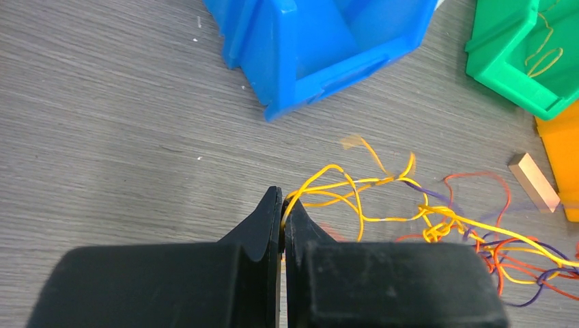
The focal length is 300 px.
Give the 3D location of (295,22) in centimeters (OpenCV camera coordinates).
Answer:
(0.3, -7.7, 16.0)

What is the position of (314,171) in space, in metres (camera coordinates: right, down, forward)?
(0.022, 0.006, 0.267)

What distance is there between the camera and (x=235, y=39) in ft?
0.684

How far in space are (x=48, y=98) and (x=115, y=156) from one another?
60 mm

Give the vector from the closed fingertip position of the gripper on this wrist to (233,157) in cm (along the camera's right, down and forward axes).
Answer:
(-4.3, -2.4, 9.5)

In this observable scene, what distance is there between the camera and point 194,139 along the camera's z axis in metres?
0.236

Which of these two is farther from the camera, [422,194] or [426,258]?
[422,194]

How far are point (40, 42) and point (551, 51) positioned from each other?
0.538 meters

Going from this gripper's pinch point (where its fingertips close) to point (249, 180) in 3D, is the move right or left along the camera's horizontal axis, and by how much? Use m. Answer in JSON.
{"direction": "left", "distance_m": 0.030}

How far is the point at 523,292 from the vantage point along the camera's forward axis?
330 mm

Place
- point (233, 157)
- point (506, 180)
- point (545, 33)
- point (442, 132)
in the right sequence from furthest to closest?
1. point (545, 33)
2. point (506, 180)
3. point (442, 132)
4. point (233, 157)

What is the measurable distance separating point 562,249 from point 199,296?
494 mm

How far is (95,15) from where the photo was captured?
225mm

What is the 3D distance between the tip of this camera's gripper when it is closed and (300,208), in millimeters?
33

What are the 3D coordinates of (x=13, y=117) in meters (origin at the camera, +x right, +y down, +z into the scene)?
(-0.187, -0.032, 0.197)

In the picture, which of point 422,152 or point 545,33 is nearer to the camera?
point 422,152

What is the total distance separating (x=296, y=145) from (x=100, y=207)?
0.158 meters

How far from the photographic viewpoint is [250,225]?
0.097 m

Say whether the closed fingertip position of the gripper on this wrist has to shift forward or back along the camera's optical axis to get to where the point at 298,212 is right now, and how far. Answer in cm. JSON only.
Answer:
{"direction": "back", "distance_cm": 3.7}

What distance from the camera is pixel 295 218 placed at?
0.346ft

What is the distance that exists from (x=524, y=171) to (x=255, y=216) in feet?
1.242

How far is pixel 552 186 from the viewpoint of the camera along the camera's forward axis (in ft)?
1.243

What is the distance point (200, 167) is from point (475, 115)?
323mm

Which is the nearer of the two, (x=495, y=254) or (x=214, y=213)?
(x=214, y=213)

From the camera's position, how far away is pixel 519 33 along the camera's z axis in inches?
11.55

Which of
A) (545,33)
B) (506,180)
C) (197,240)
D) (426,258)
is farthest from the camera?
(545,33)

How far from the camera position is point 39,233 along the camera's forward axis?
0.192 metres
